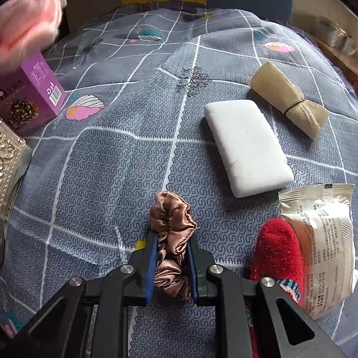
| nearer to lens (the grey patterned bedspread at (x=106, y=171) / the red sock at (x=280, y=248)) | the red sock |
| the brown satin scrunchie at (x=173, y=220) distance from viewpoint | 0.10 m |
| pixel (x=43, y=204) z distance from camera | 0.14 m |
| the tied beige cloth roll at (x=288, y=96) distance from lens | 0.15 m |
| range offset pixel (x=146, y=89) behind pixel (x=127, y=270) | 0.12 m |
